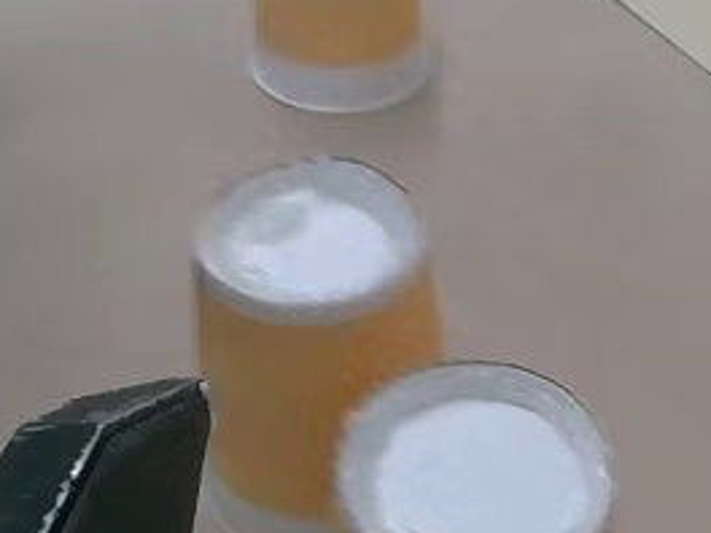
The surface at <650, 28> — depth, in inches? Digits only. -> 19.2
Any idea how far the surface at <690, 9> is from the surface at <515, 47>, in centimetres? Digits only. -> 9.3
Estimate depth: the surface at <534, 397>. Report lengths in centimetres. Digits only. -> 20.7
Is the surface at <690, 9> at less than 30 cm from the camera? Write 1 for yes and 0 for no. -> 0
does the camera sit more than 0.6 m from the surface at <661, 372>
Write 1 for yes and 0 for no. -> 0
